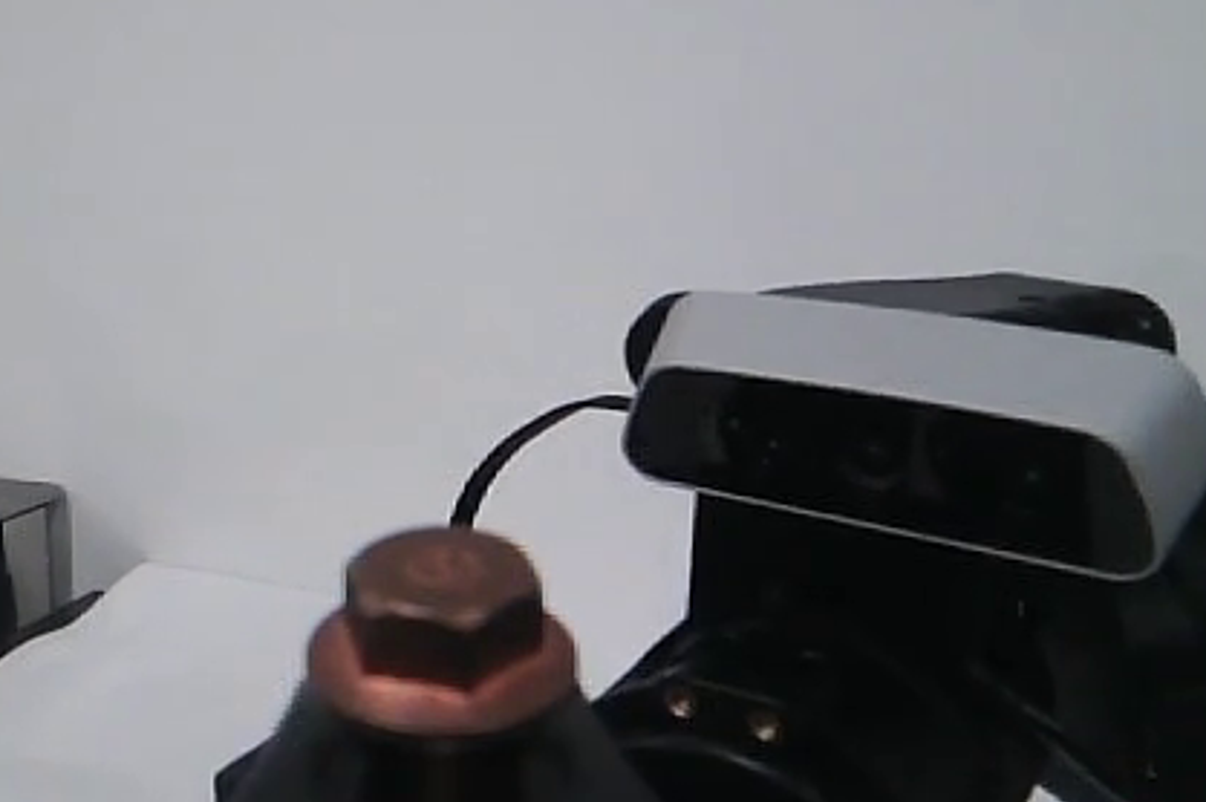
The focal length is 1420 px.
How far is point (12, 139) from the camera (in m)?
0.89
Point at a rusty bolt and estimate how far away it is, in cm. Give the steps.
Location: (439, 647)
Edges: (442, 529), (442, 734)
Span in the image = 734 - 529 = 205 px
Real span ~ 1.4 cm
Distance from the camera = focal length * real span / span in the image = 1420 * 1.4 / 205 = 9.7 cm
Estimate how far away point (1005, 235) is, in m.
0.71
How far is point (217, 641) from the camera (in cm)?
80.2
